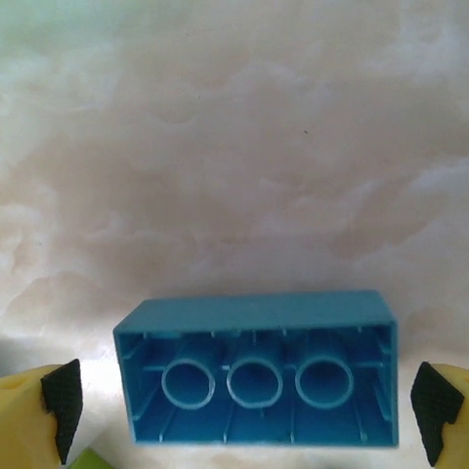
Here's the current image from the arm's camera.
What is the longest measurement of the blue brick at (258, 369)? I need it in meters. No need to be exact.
0.07 m
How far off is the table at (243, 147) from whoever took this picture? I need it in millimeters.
100 mm
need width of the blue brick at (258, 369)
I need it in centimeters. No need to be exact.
4 cm
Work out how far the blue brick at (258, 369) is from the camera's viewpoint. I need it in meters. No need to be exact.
0.09 m
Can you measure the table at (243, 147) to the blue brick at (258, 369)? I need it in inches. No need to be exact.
2 in
